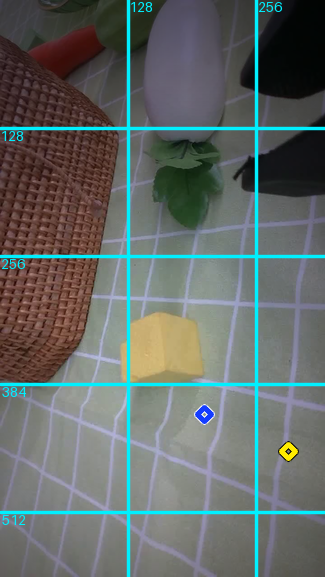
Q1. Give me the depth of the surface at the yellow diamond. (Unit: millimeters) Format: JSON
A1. {"result_mm": 191}

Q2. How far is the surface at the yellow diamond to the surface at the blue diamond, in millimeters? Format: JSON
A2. {"result_mm": 52}

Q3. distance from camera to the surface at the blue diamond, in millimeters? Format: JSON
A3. {"result_mm": 229}

